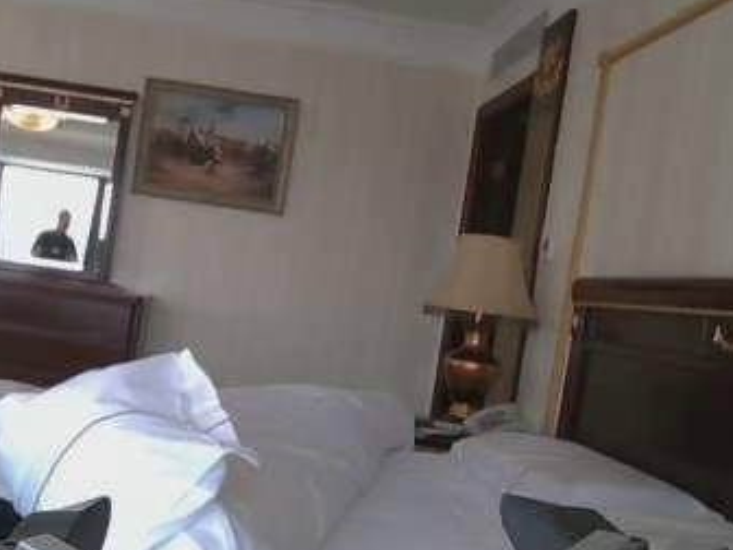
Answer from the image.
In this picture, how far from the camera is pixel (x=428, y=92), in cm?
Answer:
Roughly 463.4 cm.
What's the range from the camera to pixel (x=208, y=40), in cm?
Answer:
It's 442.5 cm away.
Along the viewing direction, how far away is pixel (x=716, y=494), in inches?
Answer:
Around 80.5 in.
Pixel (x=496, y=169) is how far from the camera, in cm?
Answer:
It's about 435.6 cm away.
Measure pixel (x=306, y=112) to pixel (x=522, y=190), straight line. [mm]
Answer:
~1341 mm
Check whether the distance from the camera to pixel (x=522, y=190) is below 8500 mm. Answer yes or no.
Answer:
yes
